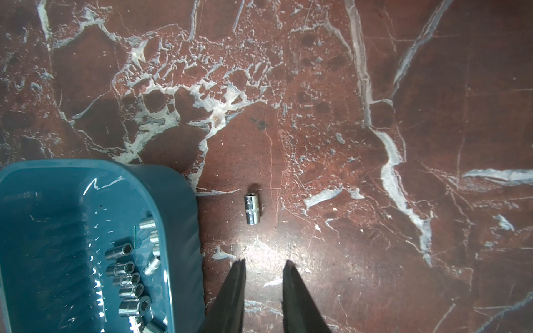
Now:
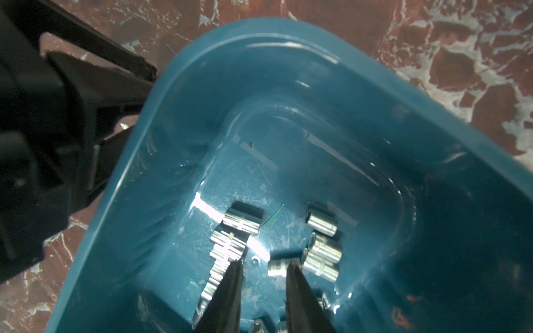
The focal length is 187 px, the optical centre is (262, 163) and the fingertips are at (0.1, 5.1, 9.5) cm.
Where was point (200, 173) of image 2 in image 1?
[84, 240]
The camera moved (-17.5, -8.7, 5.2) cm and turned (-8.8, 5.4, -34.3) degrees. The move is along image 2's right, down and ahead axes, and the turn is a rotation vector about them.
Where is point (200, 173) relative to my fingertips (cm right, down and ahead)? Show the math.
In image 1: (84, 240)
Lens distortion: small
Without the rotation = (84, 240) rotated by (8.8, -5.4, 34.3) degrees = (43, 88)
Parallax in x = 43 - 200 = -157 px
Pixels from centre = 43 - 262 = -219 px
Depth = (focal length * move right - pixels from centre * move ahead) / parallax = (187 * (-17.5) - (-219) * 5.2) / (-157) = (-3272.5 - (-1138.8)) / (-157) = -2133.7 / (-157) = 13.6 cm
Right of the camera = (x - centre x) * depth / focal length = (200 - 262) * 13.6 / 187 = -4.5 cm
Down from the camera = (y - centre y) * depth / focal length = (173 - 163) * 13.6 / 187 = 0.7 cm
From the fingertips = (right, down, depth) - fingertips = (-4.5, 0.7, 13.6) - (0.1, 5.1, 9.5) = (-4.6, -4.4, 4.1) cm
Between the fingers? no
